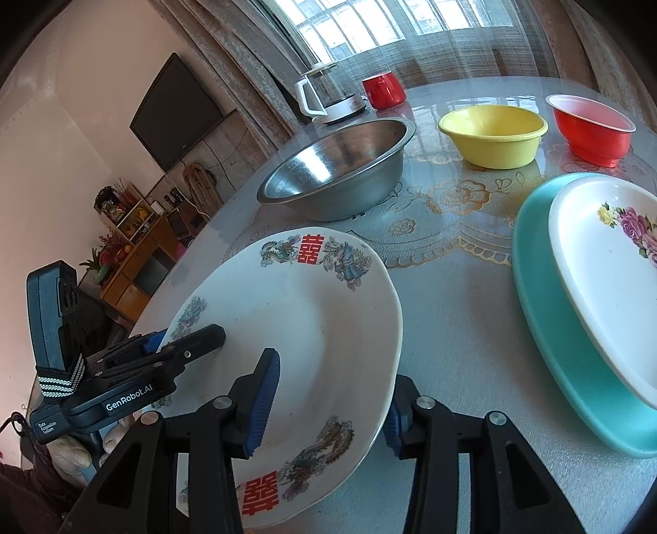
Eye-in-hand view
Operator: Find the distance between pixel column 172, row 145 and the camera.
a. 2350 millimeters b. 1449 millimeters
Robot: b
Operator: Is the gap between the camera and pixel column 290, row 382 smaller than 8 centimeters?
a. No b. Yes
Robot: a
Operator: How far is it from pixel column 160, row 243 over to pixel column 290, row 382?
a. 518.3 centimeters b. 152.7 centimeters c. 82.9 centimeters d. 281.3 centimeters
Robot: d
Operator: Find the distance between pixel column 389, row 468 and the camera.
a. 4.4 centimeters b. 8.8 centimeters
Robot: b
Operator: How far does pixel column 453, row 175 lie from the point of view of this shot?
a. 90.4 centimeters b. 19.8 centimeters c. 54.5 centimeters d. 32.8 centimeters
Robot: b
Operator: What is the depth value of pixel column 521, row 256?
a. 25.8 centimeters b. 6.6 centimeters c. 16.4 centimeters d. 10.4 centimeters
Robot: d
